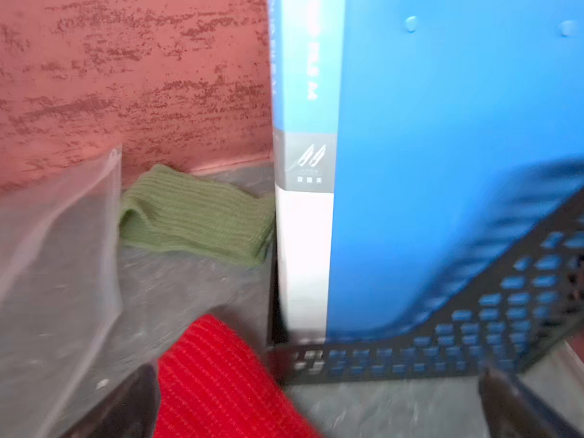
**Question:** Next: depth of point (101, 116) minus depth of point (499, 123).
**Answer:** Approx. 28.7 cm

**Question:** Next: depth of point (42, 130) minus depth of point (495, 174).
**Answer:** Approx. 26.9 cm

**Question:** Next: depth of point (148, 131) minus depth of point (378, 373).
**Answer:** Approx. 19.4 cm

**Question:** What is the distance between point (495, 174) and point (378, 373), measured point to point?
**Answer:** Approx. 20.1 cm

**Question:** How far from the camera would you say point (48, 176) is?
**Answer:** Approx. 52.4 cm

**Question:** Estimate the real-world distance between point (148, 131) and point (48, 176).
**Answer:** Approx. 16.9 cm

**Question:** In three-dimensional space, how far apart are point (499, 123) and point (101, 116)?
**Answer:** Approx. 49.2 cm

